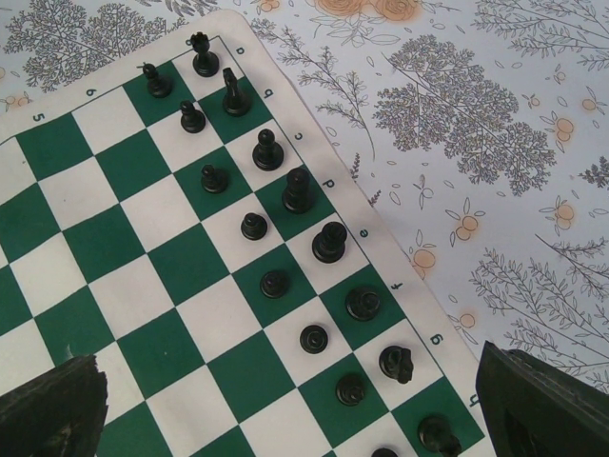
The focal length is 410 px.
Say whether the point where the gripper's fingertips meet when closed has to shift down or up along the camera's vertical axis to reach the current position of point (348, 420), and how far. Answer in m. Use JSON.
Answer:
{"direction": "down", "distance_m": 0.070}

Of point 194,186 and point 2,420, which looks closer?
point 2,420

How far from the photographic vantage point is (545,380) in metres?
0.078

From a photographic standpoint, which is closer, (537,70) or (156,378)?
(156,378)

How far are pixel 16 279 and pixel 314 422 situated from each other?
7.56 inches

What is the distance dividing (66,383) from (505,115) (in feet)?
0.937

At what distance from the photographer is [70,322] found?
229mm

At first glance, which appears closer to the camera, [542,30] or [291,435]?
[291,435]

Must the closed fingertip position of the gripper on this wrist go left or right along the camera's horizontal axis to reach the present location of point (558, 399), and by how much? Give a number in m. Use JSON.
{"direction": "right", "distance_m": 0.046}

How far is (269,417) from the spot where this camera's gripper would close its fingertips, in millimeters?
144

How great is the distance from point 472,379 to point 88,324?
0.721 feet

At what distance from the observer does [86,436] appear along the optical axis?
0.086 m

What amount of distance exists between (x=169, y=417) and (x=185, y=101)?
0.181m

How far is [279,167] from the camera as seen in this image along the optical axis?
258 millimetres

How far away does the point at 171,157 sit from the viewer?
0.843 feet

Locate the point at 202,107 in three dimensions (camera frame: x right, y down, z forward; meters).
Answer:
(-0.068, -0.080, 0.266)

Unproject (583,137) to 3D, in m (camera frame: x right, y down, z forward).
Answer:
(0.182, -0.059, 0.271)

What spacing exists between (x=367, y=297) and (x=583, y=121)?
191mm

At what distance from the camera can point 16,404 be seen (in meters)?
0.067

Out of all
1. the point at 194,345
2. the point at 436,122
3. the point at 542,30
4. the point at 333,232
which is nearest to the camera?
the point at 333,232

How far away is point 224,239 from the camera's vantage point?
0.245 meters

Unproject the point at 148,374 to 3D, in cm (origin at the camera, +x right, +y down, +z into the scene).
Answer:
(-8.7, 8.2, 22.4)

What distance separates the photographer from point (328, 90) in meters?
0.274

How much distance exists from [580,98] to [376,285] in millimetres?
191

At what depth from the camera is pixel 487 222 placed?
0.254 metres

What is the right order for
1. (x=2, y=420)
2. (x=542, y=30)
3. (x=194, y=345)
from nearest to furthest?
1. (x=2, y=420)
2. (x=194, y=345)
3. (x=542, y=30)

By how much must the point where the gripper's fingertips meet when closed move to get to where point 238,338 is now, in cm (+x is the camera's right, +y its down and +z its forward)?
(-3.7, 2.8, 13.6)
